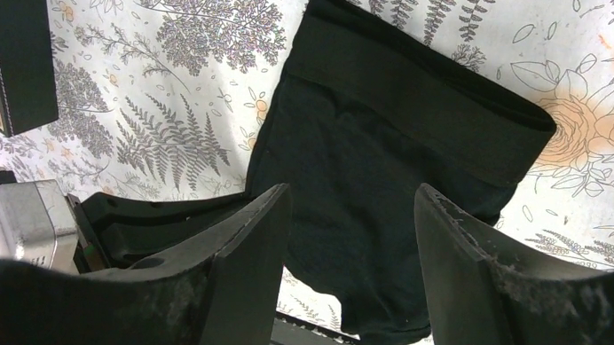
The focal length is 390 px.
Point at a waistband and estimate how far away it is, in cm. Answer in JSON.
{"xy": [356, 56], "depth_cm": 23.1}
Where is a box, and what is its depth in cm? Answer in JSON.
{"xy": [13, 69], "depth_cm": 34.1}
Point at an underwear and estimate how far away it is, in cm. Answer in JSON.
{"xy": [387, 121], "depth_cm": 24.4}
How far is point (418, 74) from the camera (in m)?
0.220
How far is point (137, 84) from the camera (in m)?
0.336
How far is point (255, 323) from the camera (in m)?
0.099
